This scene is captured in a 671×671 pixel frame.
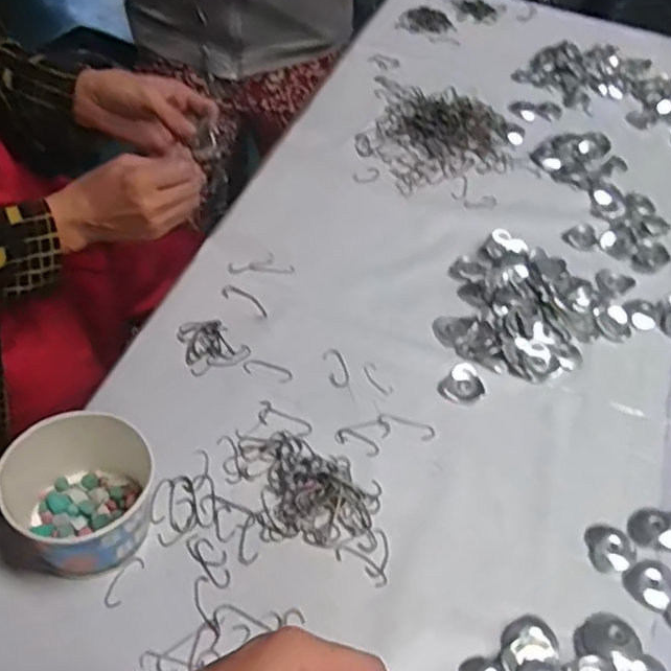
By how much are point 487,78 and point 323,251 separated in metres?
0.417

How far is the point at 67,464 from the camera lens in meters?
0.493

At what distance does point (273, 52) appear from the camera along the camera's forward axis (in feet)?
3.573

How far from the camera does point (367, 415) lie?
0.577 meters

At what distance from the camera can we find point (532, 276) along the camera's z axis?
27.05 inches

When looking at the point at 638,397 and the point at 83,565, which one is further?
the point at 638,397

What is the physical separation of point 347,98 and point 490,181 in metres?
0.215

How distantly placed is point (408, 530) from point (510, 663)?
0.112 meters

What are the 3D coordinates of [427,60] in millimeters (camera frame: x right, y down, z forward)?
(125, -373, 981)

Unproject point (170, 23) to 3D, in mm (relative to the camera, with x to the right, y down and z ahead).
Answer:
(-255, -481, 1110)

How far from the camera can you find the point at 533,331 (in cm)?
63.7

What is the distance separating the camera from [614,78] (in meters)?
0.975

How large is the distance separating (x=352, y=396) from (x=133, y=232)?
23.7 centimetres

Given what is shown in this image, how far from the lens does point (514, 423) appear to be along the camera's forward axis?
0.585 m

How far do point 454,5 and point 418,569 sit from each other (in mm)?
894

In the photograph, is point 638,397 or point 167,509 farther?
point 638,397

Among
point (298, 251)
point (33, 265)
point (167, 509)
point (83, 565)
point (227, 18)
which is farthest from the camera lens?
point (227, 18)

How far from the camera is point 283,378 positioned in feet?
1.954

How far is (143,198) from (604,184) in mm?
524

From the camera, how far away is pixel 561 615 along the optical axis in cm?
48.3

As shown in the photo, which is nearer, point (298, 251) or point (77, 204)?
point (77, 204)

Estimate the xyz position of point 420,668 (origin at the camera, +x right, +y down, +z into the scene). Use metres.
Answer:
(0.055, 0.217, 0.451)

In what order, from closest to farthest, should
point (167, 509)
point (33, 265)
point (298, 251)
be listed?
point (167, 509), point (33, 265), point (298, 251)
